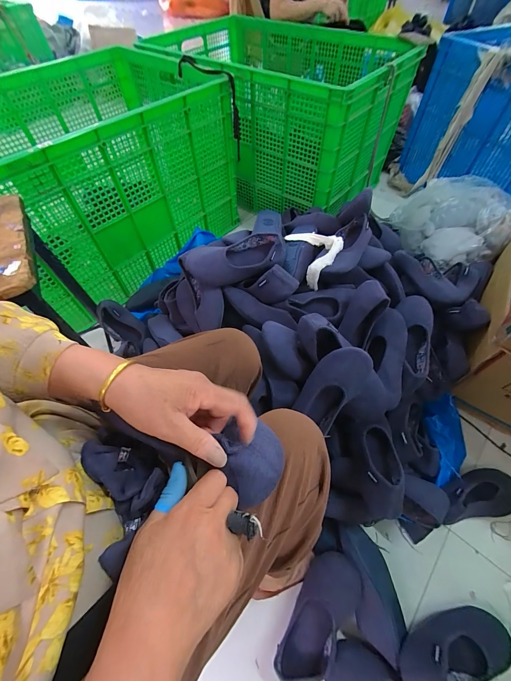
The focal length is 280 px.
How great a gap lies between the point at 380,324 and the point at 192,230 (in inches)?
33.82

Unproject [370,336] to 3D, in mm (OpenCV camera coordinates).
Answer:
(287, -11, 685)

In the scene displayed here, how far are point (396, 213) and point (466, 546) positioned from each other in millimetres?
1235

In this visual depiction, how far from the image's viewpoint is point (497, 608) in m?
0.597

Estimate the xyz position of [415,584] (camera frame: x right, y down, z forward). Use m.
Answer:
(0.359, 0.546, 0.617)

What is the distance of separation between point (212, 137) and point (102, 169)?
1.423 feet

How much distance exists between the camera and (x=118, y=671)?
0.557 ft

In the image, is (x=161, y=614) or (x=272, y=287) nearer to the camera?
(x=161, y=614)

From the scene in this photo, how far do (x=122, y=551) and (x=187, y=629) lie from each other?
88 mm

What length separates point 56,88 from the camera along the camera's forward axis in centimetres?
110.2

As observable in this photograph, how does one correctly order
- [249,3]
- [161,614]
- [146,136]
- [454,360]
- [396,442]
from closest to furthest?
1. [161,614]
2. [396,442]
3. [454,360]
4. [146,136]
5. [249,3]

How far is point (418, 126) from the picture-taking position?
4.875 ft

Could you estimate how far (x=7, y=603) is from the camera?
145 millimetres

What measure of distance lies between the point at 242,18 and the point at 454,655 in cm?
253.3

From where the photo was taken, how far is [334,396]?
0.545 metres

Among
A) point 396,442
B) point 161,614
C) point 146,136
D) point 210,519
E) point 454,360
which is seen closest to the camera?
point 161,614

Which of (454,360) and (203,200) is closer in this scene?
(454,360)

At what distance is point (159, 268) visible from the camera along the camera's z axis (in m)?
1.101

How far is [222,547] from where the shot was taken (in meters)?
0.217

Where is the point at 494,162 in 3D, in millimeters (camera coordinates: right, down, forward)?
(1042, -776, 1201)

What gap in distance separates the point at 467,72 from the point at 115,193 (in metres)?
1.486

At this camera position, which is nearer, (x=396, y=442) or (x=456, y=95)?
(x=396, y=442)

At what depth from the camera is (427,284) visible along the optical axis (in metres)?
0.810
